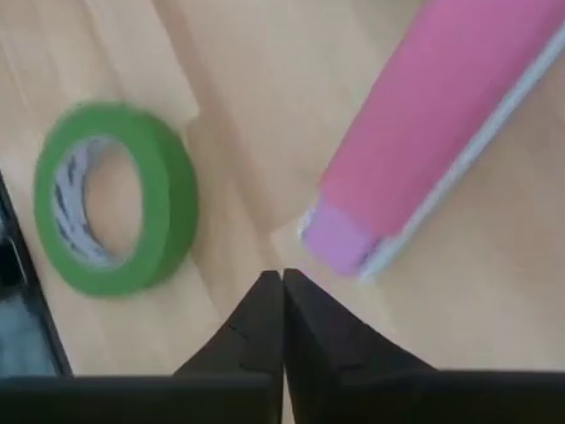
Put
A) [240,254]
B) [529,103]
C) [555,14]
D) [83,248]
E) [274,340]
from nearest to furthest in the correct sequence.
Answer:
[274,340] < [555,14] < [529,103] < [240,254] < [83,248]

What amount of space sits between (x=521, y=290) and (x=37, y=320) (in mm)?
322

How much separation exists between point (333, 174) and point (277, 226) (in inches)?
3.04

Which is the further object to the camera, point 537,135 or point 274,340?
point 537,135

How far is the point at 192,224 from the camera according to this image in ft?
0.776

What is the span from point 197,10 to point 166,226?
12.1 centimetres

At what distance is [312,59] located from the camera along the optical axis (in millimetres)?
206

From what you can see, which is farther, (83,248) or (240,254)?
(83,248)

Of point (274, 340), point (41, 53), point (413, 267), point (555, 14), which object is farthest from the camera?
point (41, 53)

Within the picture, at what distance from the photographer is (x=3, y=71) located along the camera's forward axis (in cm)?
31.2

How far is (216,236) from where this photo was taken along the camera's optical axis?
0.239 m

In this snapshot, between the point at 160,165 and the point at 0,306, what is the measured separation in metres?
0.180

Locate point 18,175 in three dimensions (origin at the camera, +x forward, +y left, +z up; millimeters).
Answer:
(310, 209, 29)

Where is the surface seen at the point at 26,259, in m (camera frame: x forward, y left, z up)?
(0.306, 0.200, -0.037)

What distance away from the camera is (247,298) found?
8.7 centimetres

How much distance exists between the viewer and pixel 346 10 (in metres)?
0.197

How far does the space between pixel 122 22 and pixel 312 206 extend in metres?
0.169

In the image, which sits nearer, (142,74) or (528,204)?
(528,204)

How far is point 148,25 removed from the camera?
0.246 m

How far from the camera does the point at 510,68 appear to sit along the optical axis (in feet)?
0.384

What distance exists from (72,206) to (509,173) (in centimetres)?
25.1

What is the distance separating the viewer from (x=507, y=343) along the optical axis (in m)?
0.186

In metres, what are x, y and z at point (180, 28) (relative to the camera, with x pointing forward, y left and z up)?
(0.236, 0.059, 0.105)
